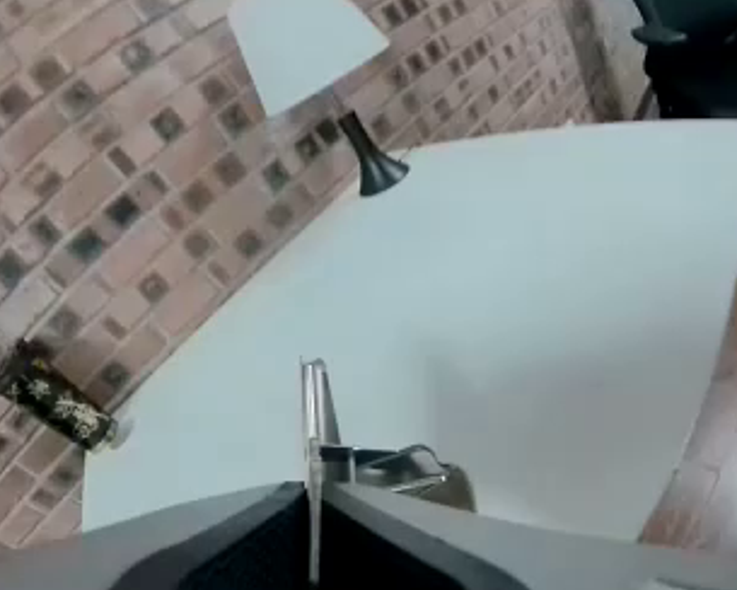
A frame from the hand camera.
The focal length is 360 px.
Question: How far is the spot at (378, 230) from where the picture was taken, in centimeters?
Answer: 49.8 centimeters.

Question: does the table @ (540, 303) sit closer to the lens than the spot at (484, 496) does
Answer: No.

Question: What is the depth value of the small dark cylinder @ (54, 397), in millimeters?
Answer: 368 millimeters.

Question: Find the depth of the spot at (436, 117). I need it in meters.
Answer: 0.787 meters.

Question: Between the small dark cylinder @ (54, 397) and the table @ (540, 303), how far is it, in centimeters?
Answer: 57.4 centimeters.

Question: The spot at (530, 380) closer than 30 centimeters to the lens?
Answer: Yes.

